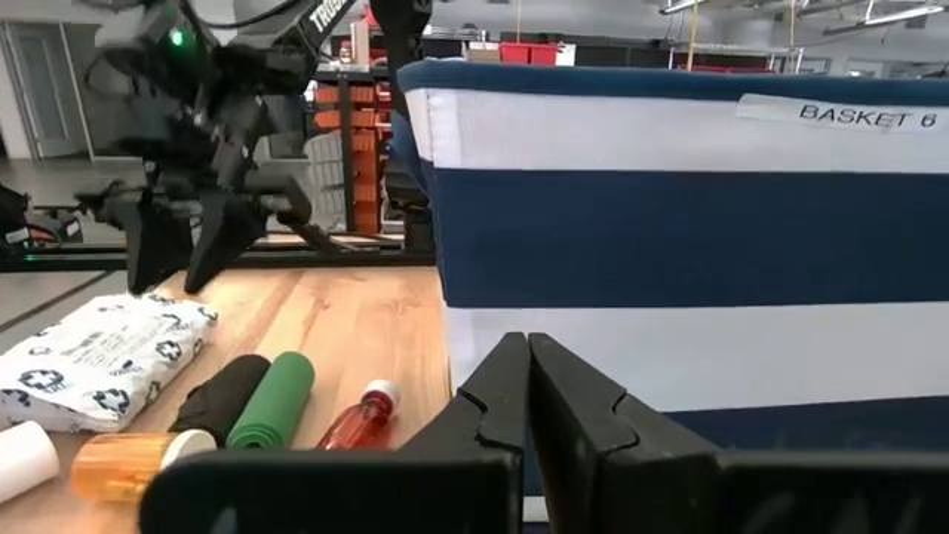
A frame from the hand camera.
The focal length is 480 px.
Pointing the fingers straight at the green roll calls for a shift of 6.1in left and 6.3in down.
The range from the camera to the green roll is 12.8in.
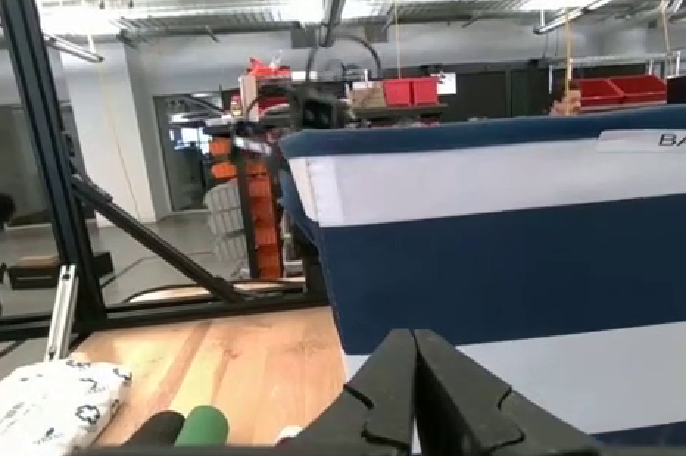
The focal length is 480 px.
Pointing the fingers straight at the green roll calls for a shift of 5.6in left and 8.3in down.
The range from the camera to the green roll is 15.4in.
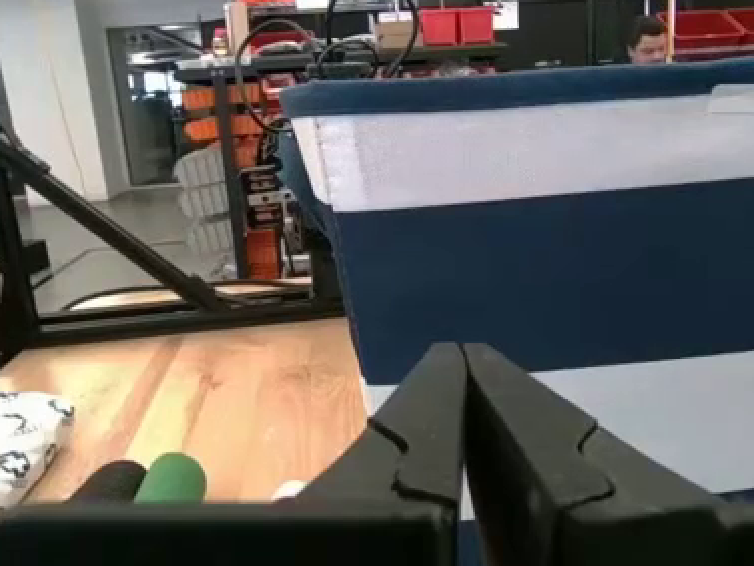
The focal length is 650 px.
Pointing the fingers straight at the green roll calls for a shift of 5.7in left and 8.4in down.
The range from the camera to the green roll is 15.5in.
